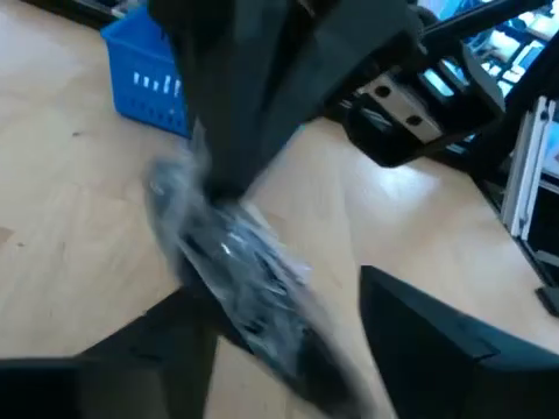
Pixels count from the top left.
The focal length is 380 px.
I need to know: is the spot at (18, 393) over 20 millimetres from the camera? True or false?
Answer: true
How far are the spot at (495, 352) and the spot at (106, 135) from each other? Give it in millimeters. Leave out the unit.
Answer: 249
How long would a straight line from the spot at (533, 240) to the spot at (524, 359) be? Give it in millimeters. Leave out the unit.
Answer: 504
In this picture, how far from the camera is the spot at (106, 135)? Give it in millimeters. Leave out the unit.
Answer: 246
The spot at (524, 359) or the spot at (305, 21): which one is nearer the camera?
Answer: spot at (524, 359)
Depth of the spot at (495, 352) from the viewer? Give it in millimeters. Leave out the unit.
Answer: 63
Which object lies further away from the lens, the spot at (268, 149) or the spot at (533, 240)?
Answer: spot at (533, 240)
